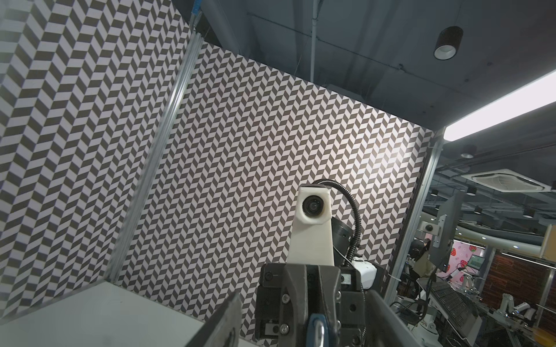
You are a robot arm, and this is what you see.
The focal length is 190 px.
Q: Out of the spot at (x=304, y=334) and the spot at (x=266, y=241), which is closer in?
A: I'd say the spot at (x=304, y=334).
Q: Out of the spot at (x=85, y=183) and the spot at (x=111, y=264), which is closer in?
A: I'd say the spot at (x=85, y=183).
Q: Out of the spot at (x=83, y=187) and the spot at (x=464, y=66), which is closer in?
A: I'd say the spot at (x=83, y=187).
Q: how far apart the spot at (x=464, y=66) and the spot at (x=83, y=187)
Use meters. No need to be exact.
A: They're about 3.52 m apart.
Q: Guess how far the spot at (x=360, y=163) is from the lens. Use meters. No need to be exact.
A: Estimated at 0.76 m.
